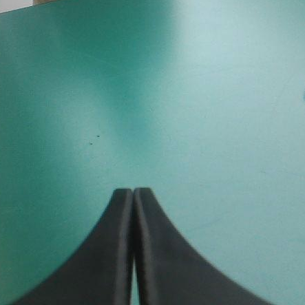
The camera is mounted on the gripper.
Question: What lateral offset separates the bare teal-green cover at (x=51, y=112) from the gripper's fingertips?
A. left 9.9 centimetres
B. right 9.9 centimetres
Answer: A

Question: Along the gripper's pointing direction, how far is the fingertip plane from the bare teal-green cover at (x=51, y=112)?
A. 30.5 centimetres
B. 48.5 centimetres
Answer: A

